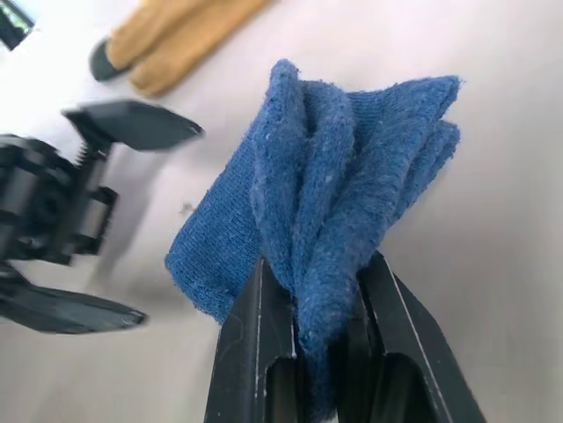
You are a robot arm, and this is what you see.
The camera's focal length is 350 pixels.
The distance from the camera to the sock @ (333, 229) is 0.067 meters.
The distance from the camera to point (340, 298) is 0.061 meters.
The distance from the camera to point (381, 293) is 0.065 meters.
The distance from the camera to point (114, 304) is 0.136 meters.
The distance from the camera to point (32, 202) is 0.153 meters.
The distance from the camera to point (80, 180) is 0.171 meters.
